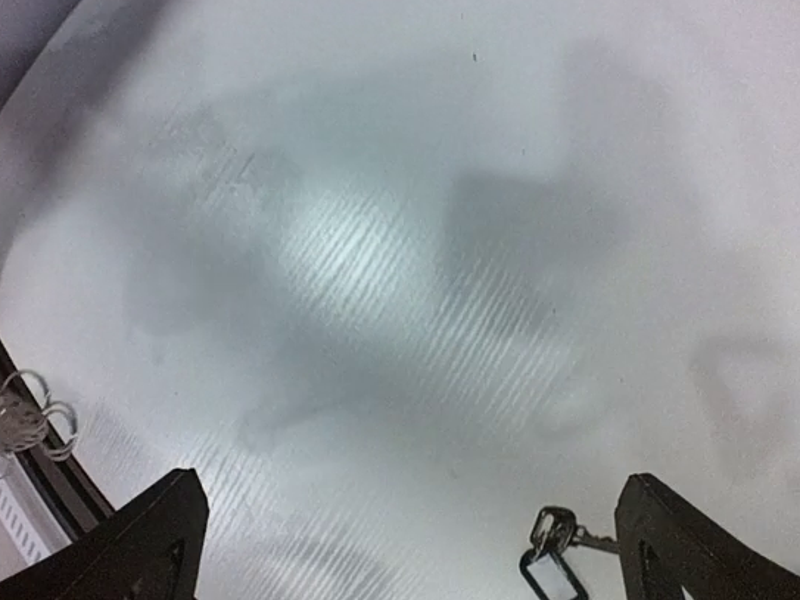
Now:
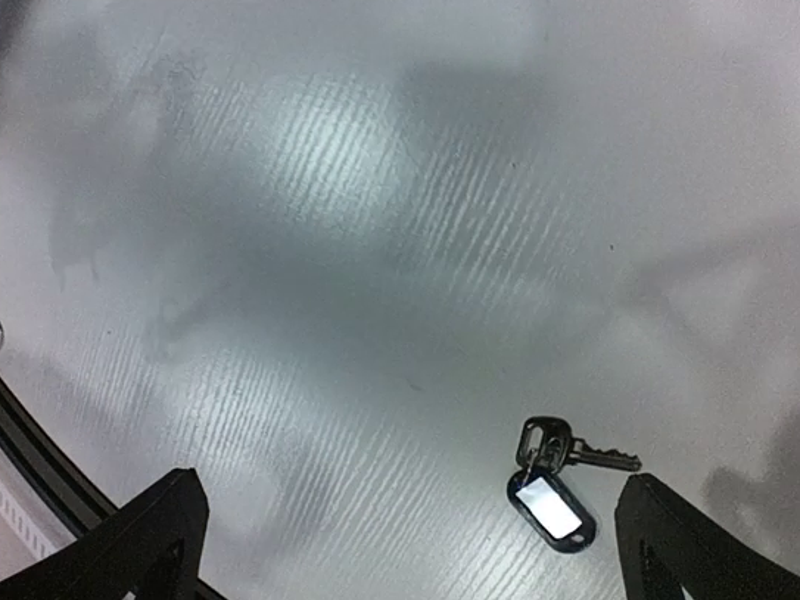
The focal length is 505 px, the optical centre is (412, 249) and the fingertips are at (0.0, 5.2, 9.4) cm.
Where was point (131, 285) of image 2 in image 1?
[213, 365]
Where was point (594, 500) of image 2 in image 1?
[589, 577]
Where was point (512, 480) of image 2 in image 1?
[525, 555]
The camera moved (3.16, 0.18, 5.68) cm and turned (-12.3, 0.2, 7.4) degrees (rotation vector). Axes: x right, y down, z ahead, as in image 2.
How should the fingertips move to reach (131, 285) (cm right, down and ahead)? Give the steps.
Same point in image 1: (213, 365)
Lens distortion: too large to triangulate
Depth by eye ≈ 25.6 cm
Right of the camera ≈ -16.0 cm
Down from the camera ≈ 2.0 cm
Offset = (right, down, depth) - fingertips = (-16.0, 2.0, 25.6) - (0.0, 5.2, 9.4) = (-16.0, -3.2, 16.2) cm
Between the fingers? no
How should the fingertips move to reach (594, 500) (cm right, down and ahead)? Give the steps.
Same point in image 1: (589, 577)
Lens distortion: too large to triangulate
Depth by eye ≈ 18.2 cm
Right of the camera ≈ 7.5 cm
Down from the camera ≈ 10.4 cm
Offset = (right, down, depth) - fingertips = (7.5, 10.4, 18.2) - (0.0, 5.2, 9.4) = (7.5, 5.2, 8.8) cm
Between the fingers? no
